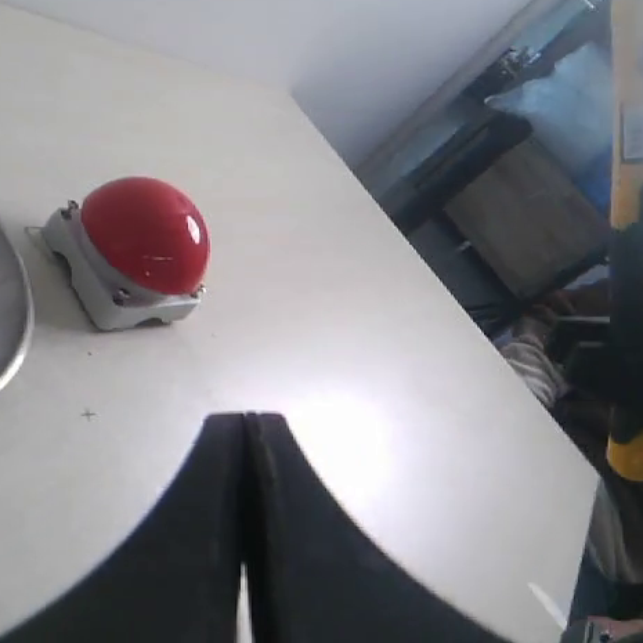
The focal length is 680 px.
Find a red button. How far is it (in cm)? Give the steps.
Pixel: (144, 227)
Edges: (96, 191), (204, 272)
Size in the image = √((204 - 96)² + (272 - 191)²) = 135 px
True size ≈ 8.6 cm
Depth = focal length × true size / size in the image = 680 × 8.6 / 135 = 43.3 cm
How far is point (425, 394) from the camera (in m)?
0.692
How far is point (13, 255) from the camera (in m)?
0.387
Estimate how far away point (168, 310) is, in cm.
45.0
